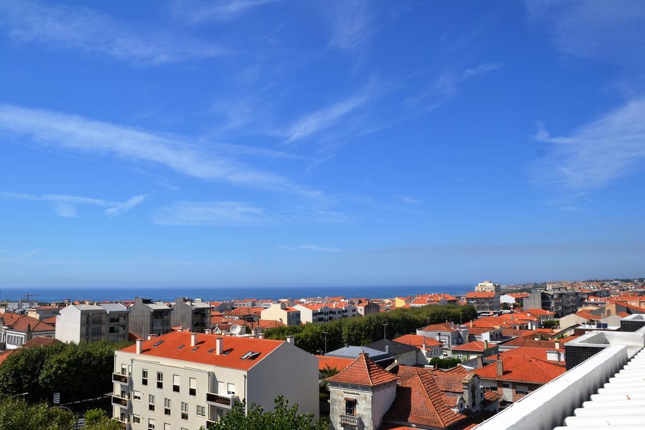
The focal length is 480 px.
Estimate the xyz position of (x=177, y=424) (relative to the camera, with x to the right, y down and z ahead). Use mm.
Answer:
(-11360, 16386, 37688)

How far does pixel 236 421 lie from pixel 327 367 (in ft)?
80.4

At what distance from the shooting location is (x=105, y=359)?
5347cm

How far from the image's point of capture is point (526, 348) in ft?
168

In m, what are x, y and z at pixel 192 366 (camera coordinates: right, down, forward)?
(-10.39, 12.05, 38.47)

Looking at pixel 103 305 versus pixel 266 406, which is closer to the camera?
pixel 266 406

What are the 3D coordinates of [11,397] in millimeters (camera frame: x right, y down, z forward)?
(-21541, 12611, 33312)

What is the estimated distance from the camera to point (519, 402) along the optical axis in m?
4.60

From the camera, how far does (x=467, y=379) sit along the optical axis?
3052cm

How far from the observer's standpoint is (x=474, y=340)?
7644 centimetres

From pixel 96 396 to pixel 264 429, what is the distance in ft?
139

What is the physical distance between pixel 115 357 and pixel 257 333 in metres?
17.0

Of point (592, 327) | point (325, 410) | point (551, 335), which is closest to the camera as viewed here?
point (325, 410)

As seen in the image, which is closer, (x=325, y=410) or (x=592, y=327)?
(x=325, y=410)

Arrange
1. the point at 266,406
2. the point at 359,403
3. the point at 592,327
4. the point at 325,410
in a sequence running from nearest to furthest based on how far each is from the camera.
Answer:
the point at 359,403, the point at 266,406, the point at 325,410, the point at 592,327

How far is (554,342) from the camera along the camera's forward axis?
56.4 m

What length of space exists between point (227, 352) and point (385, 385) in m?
14.4

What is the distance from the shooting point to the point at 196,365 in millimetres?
38125

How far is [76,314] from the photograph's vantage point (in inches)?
2808

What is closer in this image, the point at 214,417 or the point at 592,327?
the point at 214,417

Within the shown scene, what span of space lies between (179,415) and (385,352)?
2585cm

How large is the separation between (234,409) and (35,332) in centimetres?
7076

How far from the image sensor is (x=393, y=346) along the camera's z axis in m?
59.1
